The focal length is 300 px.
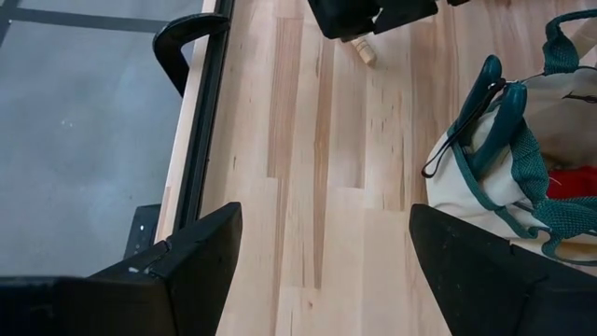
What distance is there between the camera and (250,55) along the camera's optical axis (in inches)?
15.55

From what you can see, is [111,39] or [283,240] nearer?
[283,240]

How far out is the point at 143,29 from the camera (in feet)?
4.565

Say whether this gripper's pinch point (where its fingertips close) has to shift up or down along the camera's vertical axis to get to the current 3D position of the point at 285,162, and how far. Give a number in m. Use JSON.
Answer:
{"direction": "up", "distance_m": 0.028}

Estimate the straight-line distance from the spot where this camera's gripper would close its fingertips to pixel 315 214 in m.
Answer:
0.233

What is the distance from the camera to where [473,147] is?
249 mm

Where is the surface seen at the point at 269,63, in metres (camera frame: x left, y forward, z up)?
(0.041, 0.393, 0.140)

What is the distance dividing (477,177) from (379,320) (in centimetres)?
17.4

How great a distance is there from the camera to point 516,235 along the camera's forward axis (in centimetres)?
24.7

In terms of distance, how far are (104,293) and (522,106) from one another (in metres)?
0.247

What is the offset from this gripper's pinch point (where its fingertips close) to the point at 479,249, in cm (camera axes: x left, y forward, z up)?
(-3.2, -3.9, 0.0)

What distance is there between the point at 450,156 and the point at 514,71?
0.754 ft

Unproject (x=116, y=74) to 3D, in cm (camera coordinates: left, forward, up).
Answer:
(81.4, 132.1, 42.6)

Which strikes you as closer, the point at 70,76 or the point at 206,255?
the point at 206,255

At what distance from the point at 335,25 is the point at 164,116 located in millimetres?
1174

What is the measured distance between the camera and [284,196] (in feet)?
1.132

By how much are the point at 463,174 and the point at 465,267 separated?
8.22 inches

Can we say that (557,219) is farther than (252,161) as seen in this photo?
No

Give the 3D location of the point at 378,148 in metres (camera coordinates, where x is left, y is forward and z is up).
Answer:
(-0.094, 0.364, 0.026)

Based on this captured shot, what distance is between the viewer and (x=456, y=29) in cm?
41.6

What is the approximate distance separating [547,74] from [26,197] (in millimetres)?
1573

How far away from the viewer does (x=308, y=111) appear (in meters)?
0.375

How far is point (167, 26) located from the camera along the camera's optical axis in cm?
35.0

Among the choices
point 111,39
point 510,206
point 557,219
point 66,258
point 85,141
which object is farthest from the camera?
point 111,39

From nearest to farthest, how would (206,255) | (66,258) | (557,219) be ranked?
1. (206,255)
2. (557,219)
3. (66,258)

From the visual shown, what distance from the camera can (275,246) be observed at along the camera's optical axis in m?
0.329

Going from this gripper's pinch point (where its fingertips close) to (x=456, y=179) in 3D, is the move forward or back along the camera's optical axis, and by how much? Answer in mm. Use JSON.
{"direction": "forward", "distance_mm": 163}
